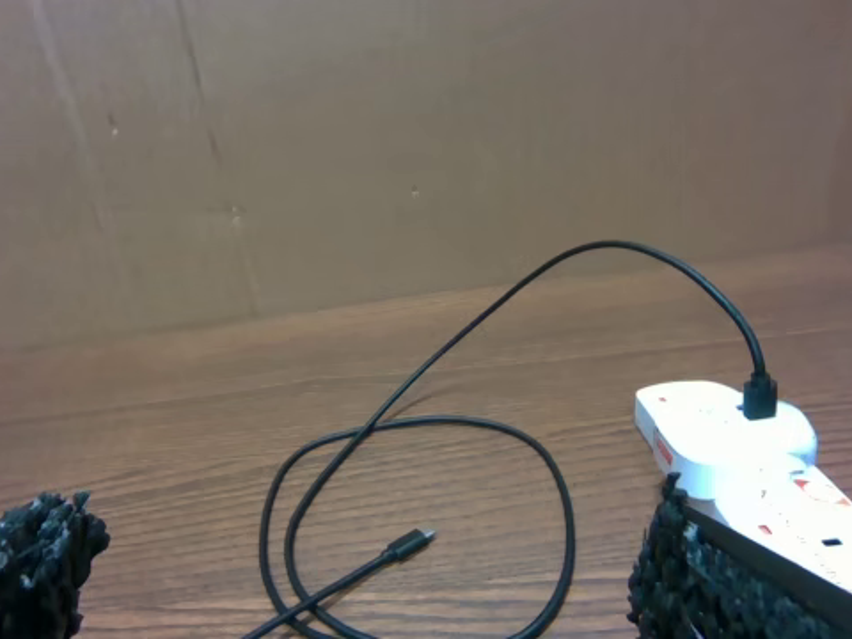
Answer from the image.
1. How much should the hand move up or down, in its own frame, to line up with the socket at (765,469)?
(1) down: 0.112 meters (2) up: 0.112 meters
(1) down: 0.112 meters
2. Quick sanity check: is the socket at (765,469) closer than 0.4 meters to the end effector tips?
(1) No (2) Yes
(2) Yes
